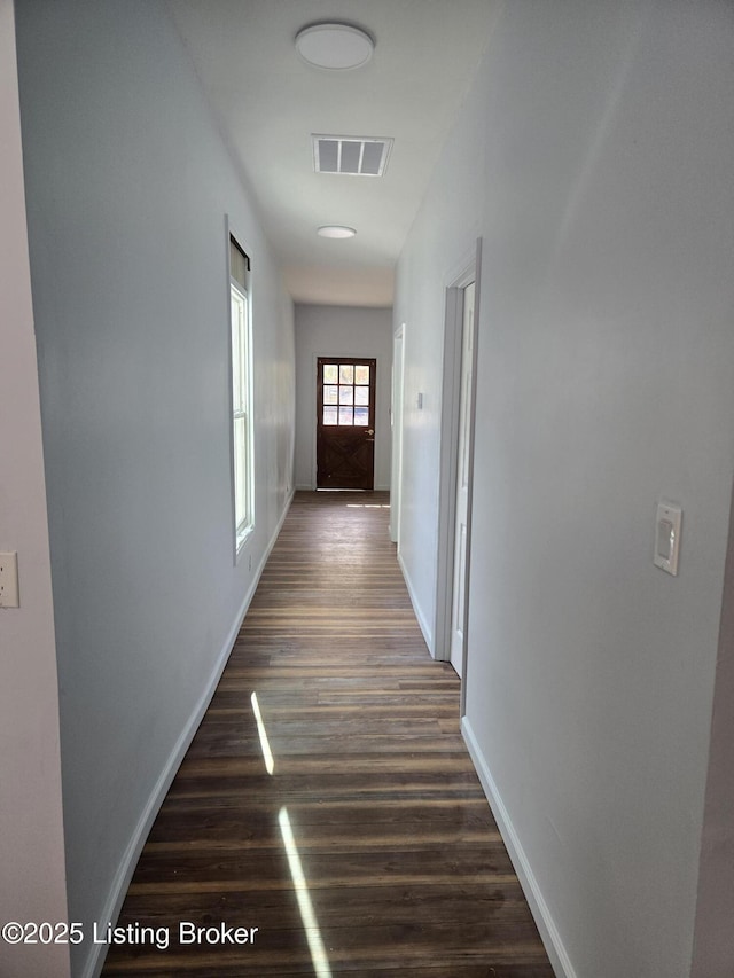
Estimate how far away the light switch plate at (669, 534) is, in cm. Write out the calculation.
Opposite edges: (670, 503), (665, 572)
Real span ≈ 11.7 cm
Span in the image = √((670 - 665)² + (572 - 503)²) = 69 px
Focal length ≈ 610 px
Depth = focal length · real span / span in the image = 610 · 11.7 / 69 = 103.4 cm
